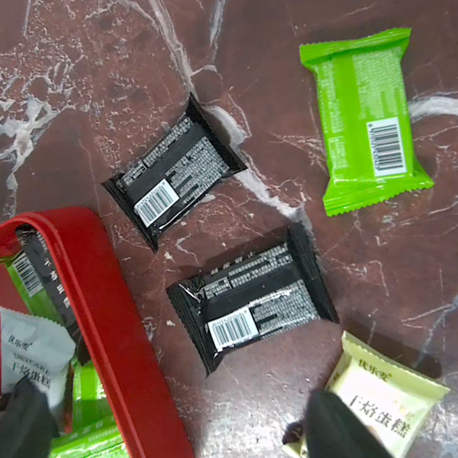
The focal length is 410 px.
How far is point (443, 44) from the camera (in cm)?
21.4
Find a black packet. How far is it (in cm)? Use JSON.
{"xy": [179, 170], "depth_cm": 24.4}
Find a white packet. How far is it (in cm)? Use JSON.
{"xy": [38, 348], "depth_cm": 25.0}
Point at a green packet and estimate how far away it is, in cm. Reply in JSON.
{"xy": [375, 170], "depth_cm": 21.1}
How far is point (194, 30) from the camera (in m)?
0.25
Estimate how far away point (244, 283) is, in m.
0.23
